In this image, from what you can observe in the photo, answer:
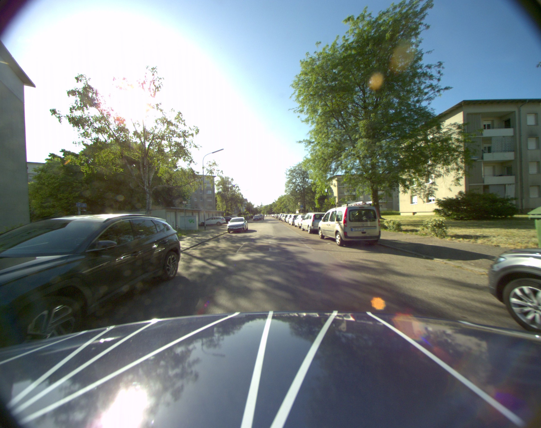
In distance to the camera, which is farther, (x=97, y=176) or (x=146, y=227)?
(x=97, y=176)

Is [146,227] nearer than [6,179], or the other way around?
[146,227]

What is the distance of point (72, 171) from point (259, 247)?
132 ft

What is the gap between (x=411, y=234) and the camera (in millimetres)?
10497

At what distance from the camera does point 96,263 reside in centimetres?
276

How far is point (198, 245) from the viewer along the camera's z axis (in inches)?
433

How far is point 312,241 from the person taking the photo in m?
10.4

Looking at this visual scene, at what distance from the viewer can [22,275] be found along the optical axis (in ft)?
6.97

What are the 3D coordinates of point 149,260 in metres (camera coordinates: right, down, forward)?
(-2.55, 0.92, 3.97)

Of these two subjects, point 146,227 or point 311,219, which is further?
point 311,219

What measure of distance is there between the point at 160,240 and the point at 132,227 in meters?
0.83

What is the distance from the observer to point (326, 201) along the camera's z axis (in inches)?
2476

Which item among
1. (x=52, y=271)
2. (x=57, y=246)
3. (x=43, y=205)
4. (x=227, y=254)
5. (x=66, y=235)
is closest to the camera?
(x=52, y=271)

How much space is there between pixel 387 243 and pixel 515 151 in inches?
1077

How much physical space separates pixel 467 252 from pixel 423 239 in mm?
2743

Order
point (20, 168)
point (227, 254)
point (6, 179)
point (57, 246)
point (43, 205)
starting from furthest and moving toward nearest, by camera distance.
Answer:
point (43, 205)
point (20, 168)
point (6, 179)
point (227, 254)
point (57, 246)

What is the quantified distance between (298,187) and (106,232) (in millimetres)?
60659

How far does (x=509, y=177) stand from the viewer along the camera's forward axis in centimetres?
2197

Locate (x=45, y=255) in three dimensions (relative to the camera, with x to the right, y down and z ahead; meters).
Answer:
(-4.16, 0.73, 3.50)

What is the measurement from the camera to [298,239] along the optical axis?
11726 mm

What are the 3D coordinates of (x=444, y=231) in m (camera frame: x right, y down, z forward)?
(7.94, 0.68, 8.71)

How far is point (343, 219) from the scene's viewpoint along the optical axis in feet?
26.8

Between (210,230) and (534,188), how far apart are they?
37.9m
